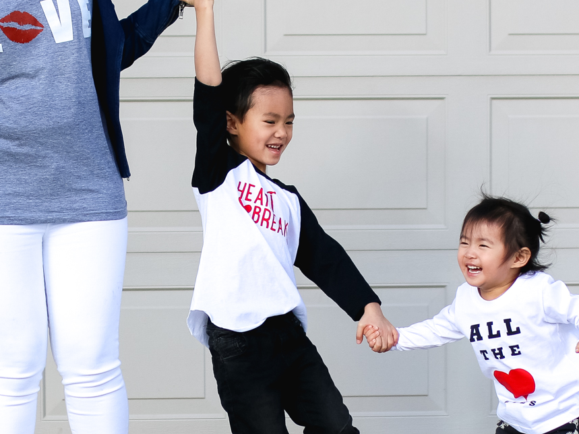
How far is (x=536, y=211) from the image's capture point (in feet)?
12.5

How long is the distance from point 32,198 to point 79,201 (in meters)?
0.10

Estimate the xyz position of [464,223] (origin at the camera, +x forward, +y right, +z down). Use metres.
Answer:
(2.84, 0.37, 0.01)

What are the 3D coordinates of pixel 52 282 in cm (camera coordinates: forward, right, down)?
(281, -51, 14)

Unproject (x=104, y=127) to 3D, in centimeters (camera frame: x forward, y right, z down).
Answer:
(284, -40, -20)

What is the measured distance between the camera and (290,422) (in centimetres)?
391

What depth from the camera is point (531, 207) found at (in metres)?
3.84

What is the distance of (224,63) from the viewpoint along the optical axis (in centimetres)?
370

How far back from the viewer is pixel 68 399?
287 centimetres

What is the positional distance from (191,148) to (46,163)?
102 cm

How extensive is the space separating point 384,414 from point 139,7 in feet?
4.53

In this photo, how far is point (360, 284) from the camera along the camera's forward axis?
3.01m

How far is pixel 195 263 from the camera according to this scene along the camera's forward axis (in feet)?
12.4

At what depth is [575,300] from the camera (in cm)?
277

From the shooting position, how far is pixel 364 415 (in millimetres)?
3876
